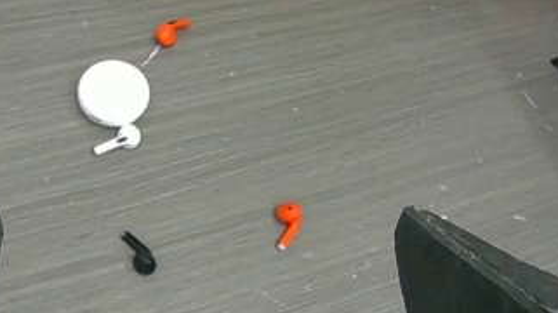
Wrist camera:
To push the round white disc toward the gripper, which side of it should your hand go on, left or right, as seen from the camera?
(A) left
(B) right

(A)

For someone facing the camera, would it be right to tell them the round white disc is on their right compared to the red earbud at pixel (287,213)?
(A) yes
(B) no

(A)

